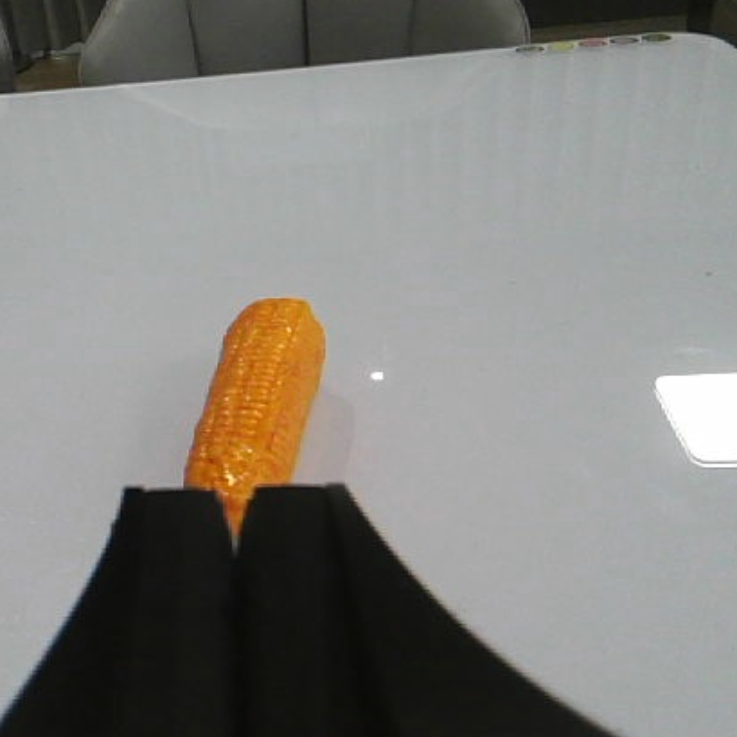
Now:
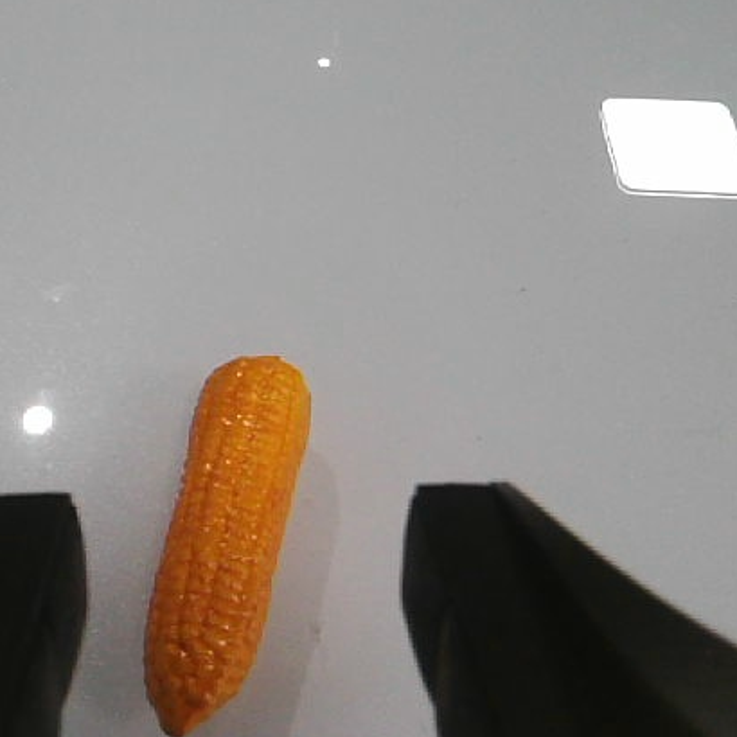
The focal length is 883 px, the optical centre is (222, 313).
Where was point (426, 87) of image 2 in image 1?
[415, 184]
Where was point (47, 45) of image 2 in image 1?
[109, 190]
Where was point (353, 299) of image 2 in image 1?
[359, 301]
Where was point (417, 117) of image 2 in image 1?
[409, 200]
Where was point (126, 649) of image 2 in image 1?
hidden
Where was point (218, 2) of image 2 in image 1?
[244, 157]
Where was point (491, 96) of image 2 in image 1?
[469, 184]
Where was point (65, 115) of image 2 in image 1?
[122, 224]
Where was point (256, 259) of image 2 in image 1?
[277, 286]
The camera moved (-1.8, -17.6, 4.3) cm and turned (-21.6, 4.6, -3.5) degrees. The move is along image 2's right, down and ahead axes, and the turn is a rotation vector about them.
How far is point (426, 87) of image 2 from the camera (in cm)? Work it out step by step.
In image 1: (415, 184)
Lens distortion: small
Corrected for the turn = (415, 184) rotated by (21.6, -4.6, 3.5) degrees = (382, -177)
Shift in y = -177 - 87 = -264 px
Pixels from centre = -177 - 313 = -490 px
Depth = (focal length · move down - pixels from centre · move ahead) / shift = (883 · (-17.6) - (-490) · 4.3) / (-264) = (-15540.8 - (-2107)) / (-264) = -13433.8 / (-264) = 50.9 cm
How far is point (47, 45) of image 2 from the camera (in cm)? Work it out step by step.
In image 1: (109, 190)
Lens distortion: small
Corrected for the turn = (109, 190) rotated by (21.6, -4.6, 3.5) degrees = (34, -203)
Shift in y = -203 - 45 = -248 px
Pixels from centre = -203 - 313 = -516 px
Depth = (focal length · move down - pixels from centre · move ahead) / shift = (883 · (-17.6) - (-516) · 4.3) / (-248) = (-15540.8 - (-2218.8)) / (-248) = -13322 / (-248) = 53.7 cm
